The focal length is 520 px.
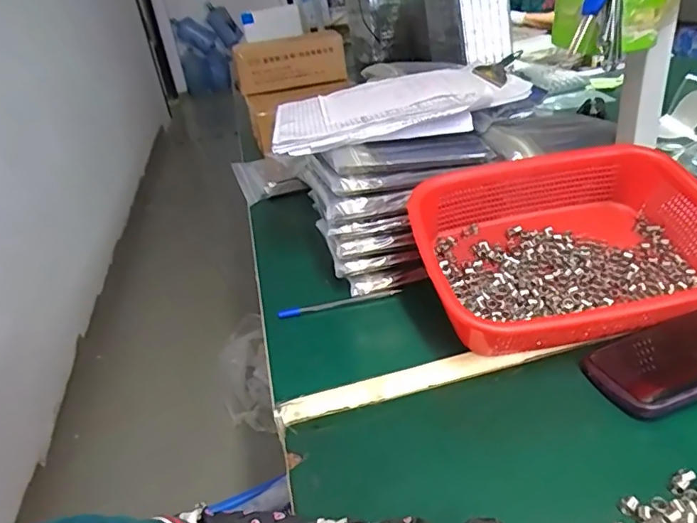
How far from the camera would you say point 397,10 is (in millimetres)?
2147

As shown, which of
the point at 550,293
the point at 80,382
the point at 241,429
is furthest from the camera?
the point at 80,382

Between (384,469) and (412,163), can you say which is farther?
(412,163)

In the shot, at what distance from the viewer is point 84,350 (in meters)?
1.967

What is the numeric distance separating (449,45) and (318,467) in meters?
1.782

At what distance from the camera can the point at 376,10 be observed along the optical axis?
2134mm

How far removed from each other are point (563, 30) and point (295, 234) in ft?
1.623

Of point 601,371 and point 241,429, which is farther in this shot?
point 241,429

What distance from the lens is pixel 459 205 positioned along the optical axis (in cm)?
57.3

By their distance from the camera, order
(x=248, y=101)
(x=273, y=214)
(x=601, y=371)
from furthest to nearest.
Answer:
1. (x=248, y=101)
2. (x=273, y=214)
3. (x=601, y=371)

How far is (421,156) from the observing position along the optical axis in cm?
58.4

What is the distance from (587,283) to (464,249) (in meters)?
0.127

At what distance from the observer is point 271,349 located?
60.1 cm

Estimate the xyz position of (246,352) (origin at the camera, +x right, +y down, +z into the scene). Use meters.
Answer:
(-0.319, 0.285, 1.662)

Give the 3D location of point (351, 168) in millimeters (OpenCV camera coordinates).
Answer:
(3, -101, 570)

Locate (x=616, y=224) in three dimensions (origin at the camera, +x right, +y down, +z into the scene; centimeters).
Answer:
(29.7, -4.0, 57.3)

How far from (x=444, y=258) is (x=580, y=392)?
0.190 m

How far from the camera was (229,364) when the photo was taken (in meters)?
1.647

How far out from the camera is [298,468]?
1.336 feet

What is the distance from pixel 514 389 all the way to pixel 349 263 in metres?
0.238

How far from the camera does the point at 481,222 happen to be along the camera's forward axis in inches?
23.45

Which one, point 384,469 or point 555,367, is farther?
point 555,367

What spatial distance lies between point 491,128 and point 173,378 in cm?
148.1
